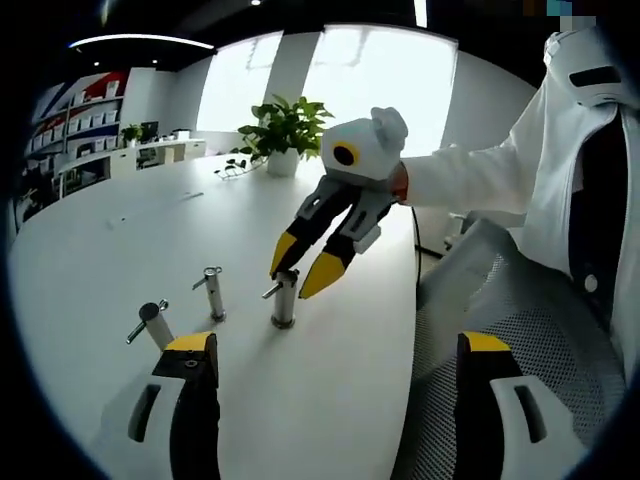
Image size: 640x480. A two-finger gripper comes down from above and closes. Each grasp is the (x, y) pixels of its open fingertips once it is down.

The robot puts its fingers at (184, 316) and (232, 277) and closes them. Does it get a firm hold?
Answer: Yes

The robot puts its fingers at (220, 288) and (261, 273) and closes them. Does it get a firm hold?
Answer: No

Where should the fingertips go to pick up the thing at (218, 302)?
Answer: [[195, 291], [231, 298]]

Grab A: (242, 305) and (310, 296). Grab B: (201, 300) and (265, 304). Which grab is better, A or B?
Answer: A

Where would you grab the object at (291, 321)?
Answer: [[250, 291], [310, 311]]

